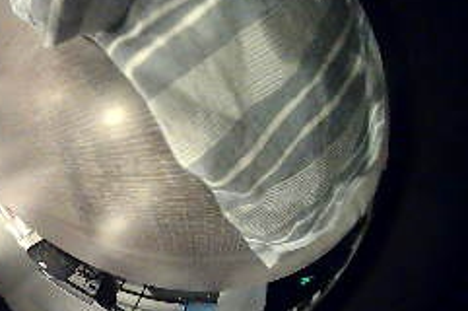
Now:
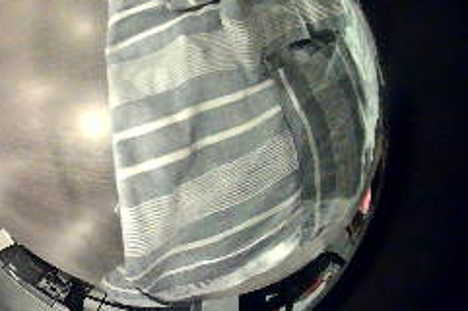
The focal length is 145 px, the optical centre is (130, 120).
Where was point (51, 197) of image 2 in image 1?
out of view
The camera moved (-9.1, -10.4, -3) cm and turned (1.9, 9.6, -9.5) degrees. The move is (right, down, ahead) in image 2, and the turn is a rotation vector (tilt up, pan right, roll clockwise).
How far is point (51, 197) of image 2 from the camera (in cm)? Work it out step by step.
Match in image 1: out of view, so can't triangulate
Depth by eye ≈ 14.0 cm
